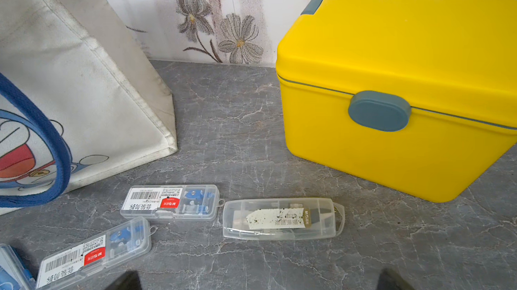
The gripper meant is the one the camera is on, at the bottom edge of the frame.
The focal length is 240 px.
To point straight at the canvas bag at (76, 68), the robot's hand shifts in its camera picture up.
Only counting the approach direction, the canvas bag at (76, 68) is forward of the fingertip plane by 0.193 metres.
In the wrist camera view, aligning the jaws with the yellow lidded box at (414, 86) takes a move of 0.121 metres to the right and 0.049 metres up.
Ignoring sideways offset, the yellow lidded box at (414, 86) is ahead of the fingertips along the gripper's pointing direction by 0.120 metres.
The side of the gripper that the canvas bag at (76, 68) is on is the left.
